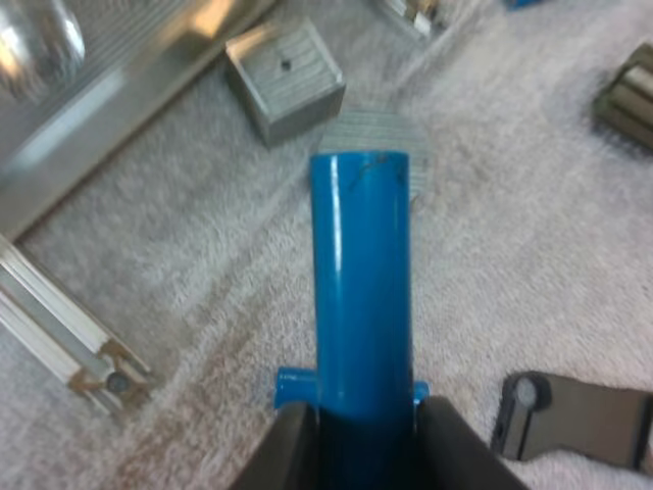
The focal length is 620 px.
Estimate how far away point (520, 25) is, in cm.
32.0
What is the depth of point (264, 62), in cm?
27.2
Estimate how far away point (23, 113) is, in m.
0.23
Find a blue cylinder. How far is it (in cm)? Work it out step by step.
Location: (361, 234)
Edges: (316, 322), (409, 320)
Size in the image = sqrt((409 - 316)^2 + (322 - 320)^2) = 93 px
Actual size ≈ 1.4 cm
Distance = focal length * actual size / size in the image = 620 * 1.4 / 93 = 9.3 cm
